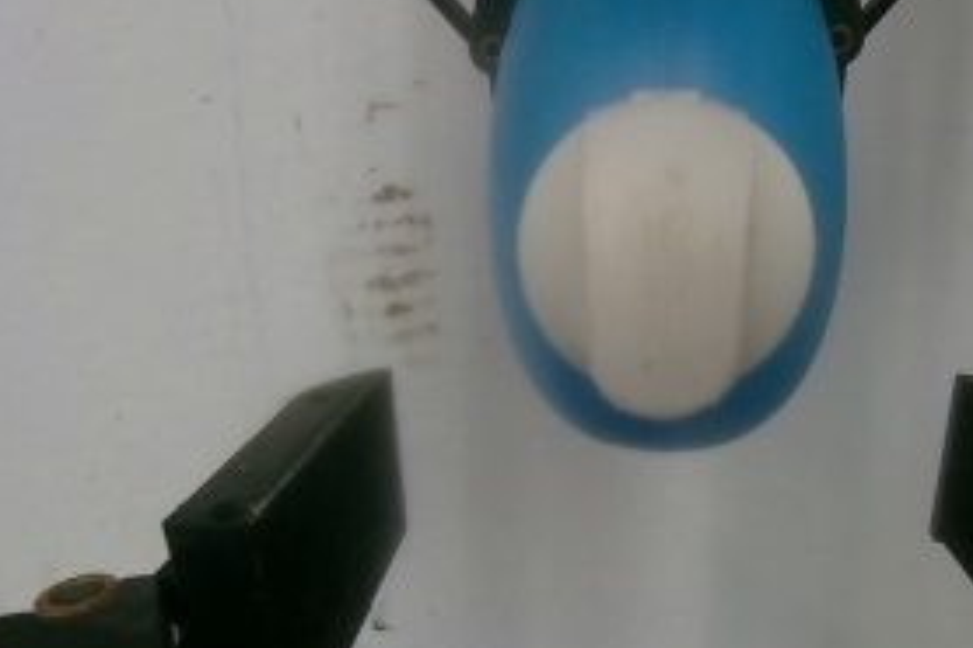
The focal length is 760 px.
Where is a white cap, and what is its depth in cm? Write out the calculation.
Position in the image: (666, 271)
Edges: (561, 350), (771, 139)
Size in pixels = sqrt((771 - 561)^2 + (350 - 139)^2) = 298 px
Real size: about 3.2 cm
Depth = focal length * real size / size in pixels = 760 * 3.2 / 298 = 8.2 cm
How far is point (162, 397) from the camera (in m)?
0.319
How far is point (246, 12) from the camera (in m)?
0.294
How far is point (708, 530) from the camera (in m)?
0.304
